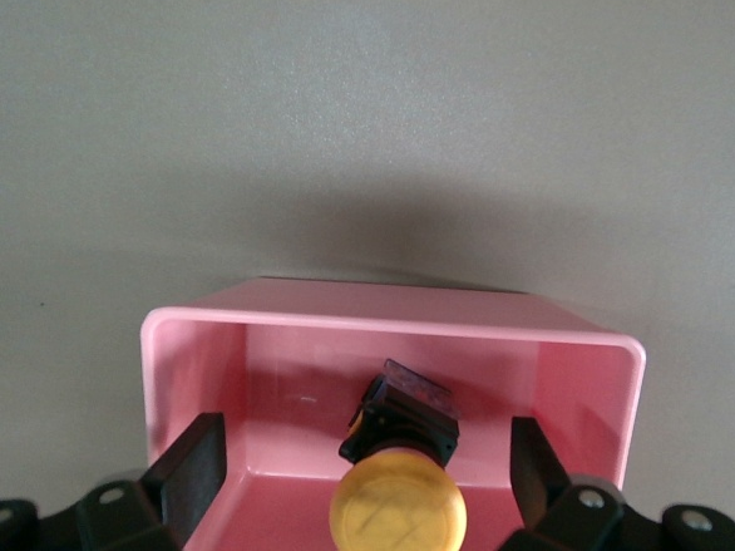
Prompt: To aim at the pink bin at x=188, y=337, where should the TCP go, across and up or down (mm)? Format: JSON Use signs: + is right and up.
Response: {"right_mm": -58, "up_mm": 33}

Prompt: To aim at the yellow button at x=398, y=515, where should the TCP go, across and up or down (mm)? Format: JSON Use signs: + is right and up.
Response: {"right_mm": 9, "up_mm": -10}

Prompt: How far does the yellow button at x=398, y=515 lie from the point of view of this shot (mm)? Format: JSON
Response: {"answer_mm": 134}

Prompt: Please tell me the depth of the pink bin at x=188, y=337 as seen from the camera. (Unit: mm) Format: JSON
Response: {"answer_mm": 155}

